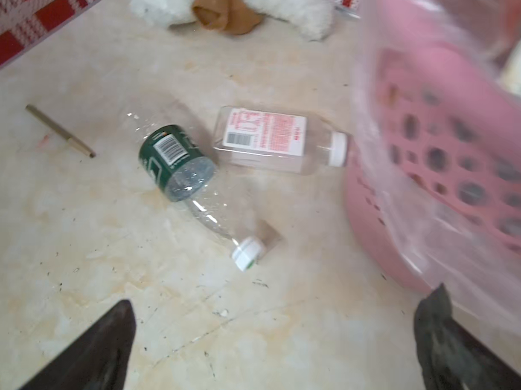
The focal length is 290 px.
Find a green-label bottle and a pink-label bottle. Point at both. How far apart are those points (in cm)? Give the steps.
Green-label bottle: pixel (174, 158), depth ≈ 30.1 cm
Pink-label bottle: pixel (269, 139), depth ≈ 33.1 cm
Difference across the image ≈ 10.3 cm
Depth difference = 33.1 - 30.1 = 3.0 cm
Total distance = √(difference across the image² + depth difference²) = √(10.3² + 3.0²) = 10.7 cm
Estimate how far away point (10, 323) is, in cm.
28.6
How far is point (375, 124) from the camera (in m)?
0.168
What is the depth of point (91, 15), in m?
0.510
